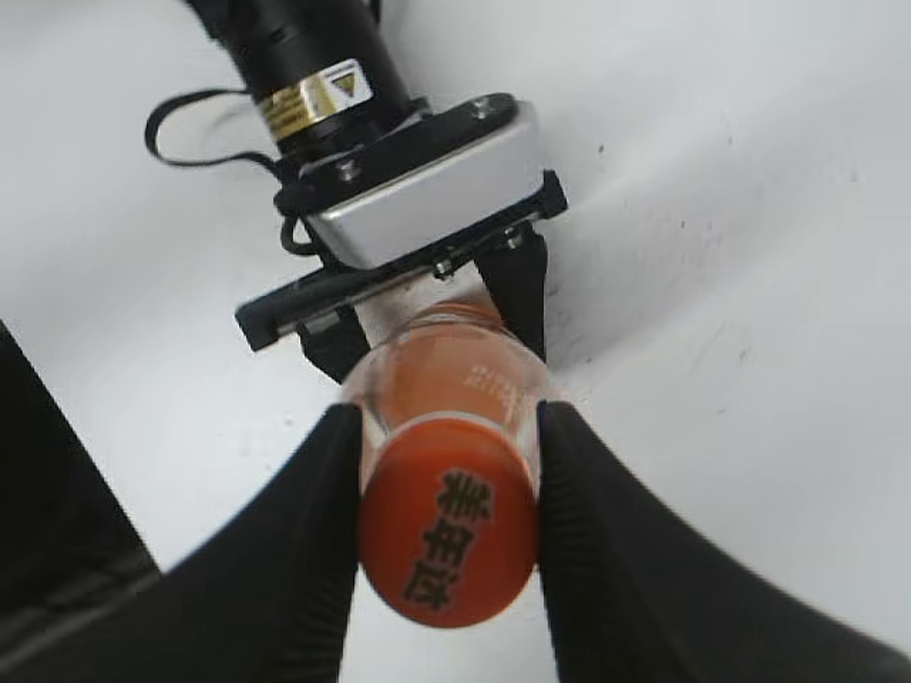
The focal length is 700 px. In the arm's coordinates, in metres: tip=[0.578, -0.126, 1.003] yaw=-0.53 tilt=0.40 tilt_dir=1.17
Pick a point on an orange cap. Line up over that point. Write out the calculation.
Orange cap: at (449, 520)
Spot straight below the gripper: (451, 461)
Gap right in the picture ~ 0.001 m
Gap up in the picture ~ -0.003 m
Picture right, in the arm's axes = (cos(yaw), sin(yaw)) = (cos(-0.53), sin(-0.53)) = (0.863, -0.506)
Picture up, in the arm's axes = (-sin(yaw), cos(yaw)) = (0.506, 0.863)
Move = gap right * picture right + gap up * picture up = 0.001 * (0.863, -0.506) + (-0.003) * (0.506, 0.863) = (-0.001, -0.003) m
Target = tip + move = (0.578, -0.126) + (-0.001, -0.003) = (0.577, -0.129) m
Length of the move = sqrt((-0.001)**2 + (-0.003)**2) = 0.003 m
Already lined up (within 0.02 m)? 0.003 < 0.02, so yes
